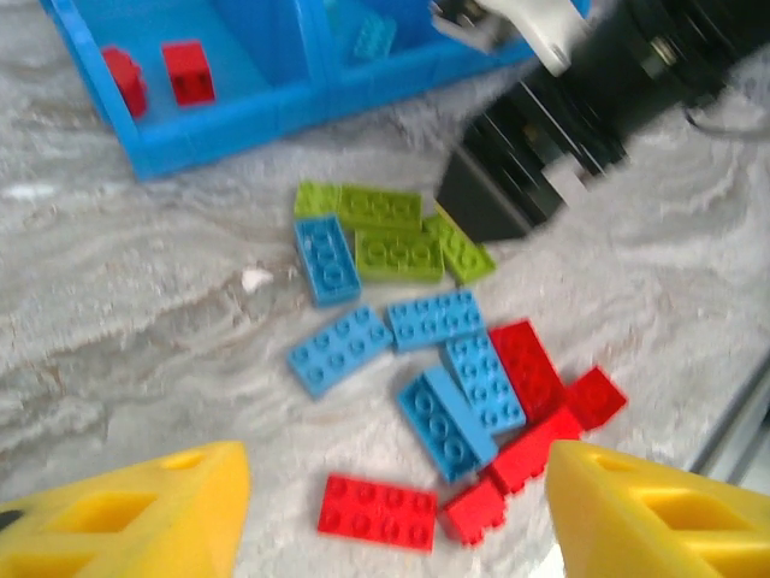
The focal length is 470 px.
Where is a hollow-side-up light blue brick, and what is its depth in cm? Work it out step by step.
Pixel: (445, 424)
Edges: (418, 377), (475, 470)
Size in the image = √((475 - 418)² + (470 - 377)²) = 109 px
Real size ≈ 6.3 cm
Distance = focal length · real size / size in the image = 470 · 6.3 / 109 = 27.2 cm
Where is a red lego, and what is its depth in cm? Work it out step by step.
Pixel: (369, 511)
Edges: (323, 502), (434, 523)
Size in the image = √((434 - 323)² + (523 - 502)²) = 113 px
Real size ≈ 6.3 cm
Distance = focal length · real size / size in the image = 470 · 6.3 / 113 = 26.2 cm
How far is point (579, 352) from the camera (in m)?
0.349
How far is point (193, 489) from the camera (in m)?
0.071
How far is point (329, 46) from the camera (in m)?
0.349
